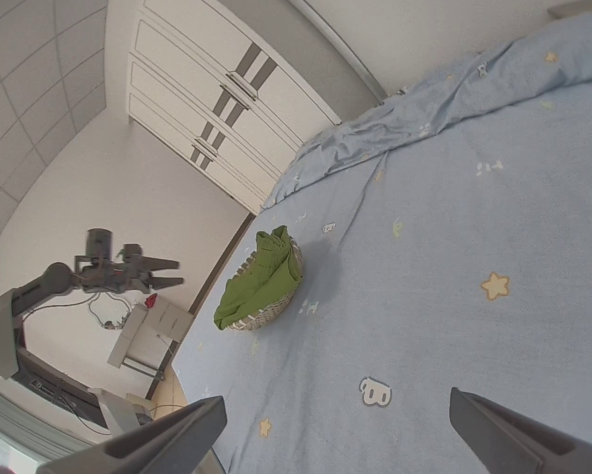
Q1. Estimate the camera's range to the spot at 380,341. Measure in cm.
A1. It's roughly 30.2 centimetres from the lens.

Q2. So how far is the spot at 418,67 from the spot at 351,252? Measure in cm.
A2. Straight line: 149.2 centimetres.

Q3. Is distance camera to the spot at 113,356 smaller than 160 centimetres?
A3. No

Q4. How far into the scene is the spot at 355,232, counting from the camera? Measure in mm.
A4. Depth: 532 millimetres.

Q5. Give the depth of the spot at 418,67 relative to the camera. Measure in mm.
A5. The camera is 1272 millimetres from the spot at 418,67.

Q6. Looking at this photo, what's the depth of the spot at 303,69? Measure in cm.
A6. Roughly 123.2 centimetres from the viewpoint.

